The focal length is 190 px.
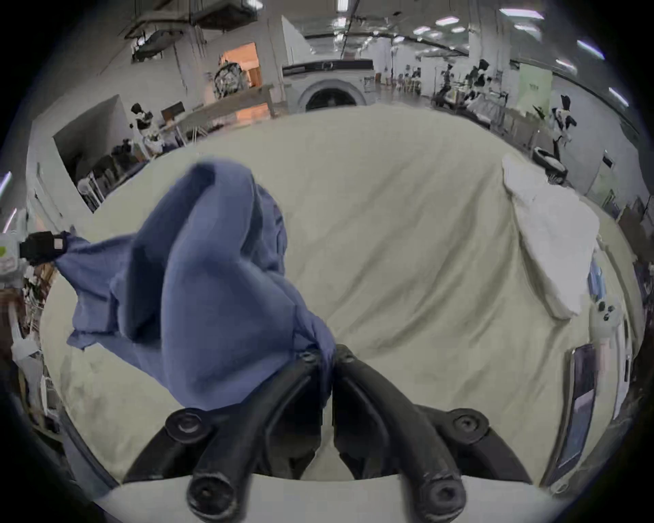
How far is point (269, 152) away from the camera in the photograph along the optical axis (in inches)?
13.75

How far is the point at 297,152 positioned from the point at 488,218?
0.336m

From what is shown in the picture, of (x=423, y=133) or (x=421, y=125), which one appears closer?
(x=423, y=133)

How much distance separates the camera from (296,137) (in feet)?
1.271

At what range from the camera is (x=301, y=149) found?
331mm

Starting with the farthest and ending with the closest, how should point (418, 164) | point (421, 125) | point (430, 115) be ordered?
point (430, 115) → point (421, 125) → point (418, 164)

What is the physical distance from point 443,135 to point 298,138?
355 mm

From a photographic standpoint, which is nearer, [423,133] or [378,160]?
[378,160]

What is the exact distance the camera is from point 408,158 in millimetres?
275

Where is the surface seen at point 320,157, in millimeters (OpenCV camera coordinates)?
(-10, -177, 299)

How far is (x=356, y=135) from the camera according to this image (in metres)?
0.356

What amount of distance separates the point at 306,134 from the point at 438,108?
6.215 metres

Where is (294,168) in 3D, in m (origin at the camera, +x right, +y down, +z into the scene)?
(-0.052, -0.150, 0.286)

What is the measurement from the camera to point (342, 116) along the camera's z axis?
488 mm

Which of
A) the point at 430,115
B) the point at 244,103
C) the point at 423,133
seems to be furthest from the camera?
the point at 244,103

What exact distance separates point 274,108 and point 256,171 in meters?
1.163

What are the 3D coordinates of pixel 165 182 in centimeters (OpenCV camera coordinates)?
(-45.6, -22.3, 39.0)

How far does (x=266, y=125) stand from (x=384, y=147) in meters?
0.469

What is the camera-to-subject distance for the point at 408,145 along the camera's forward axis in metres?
0.310

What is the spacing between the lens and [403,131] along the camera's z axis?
1.196 ft

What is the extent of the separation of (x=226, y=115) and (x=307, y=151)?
119.2 cm

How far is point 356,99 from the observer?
96.7 centimetres
